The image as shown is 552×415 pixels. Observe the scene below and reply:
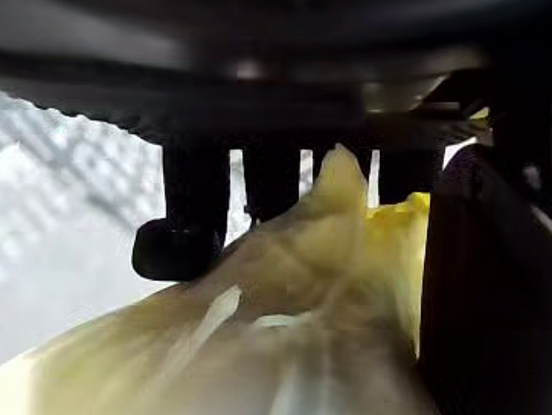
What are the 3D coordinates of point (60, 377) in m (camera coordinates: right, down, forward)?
(-0.044, 0.035, 0.095)

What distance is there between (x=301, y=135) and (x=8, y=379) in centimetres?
8.1

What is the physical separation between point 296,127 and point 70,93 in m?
0.032

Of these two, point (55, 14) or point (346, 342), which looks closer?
point (55, 14)

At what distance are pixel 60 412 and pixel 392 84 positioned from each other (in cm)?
8.4

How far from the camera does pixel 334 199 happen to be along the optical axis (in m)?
0.112

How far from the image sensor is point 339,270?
0.106 metres

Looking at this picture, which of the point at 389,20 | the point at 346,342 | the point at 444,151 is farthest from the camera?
the point at 444,151

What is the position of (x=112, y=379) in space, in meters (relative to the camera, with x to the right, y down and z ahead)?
(-0.032, 0.034, 0.091)

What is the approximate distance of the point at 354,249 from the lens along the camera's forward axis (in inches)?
4.27

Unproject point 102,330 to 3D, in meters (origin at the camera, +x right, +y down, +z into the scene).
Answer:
(-0.038, 0.027, 0.102)

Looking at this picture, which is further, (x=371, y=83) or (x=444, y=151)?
(x=444, y=151)

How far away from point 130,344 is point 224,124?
0.055 meters

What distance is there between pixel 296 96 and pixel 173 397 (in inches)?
2.22

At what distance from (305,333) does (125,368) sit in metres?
0.037

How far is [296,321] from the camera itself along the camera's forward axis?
3.67 inches

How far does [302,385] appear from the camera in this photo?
7.8 centimetres

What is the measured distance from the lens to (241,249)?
0.120 metres

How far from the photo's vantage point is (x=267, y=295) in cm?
10.5

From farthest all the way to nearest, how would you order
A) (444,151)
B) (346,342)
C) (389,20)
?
1. (444,151)
2. (346,342)
3. (389,20)

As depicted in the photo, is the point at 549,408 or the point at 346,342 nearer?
the point at 549,408

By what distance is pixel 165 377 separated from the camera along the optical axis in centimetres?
8.5

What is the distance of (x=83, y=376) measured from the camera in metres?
0.093
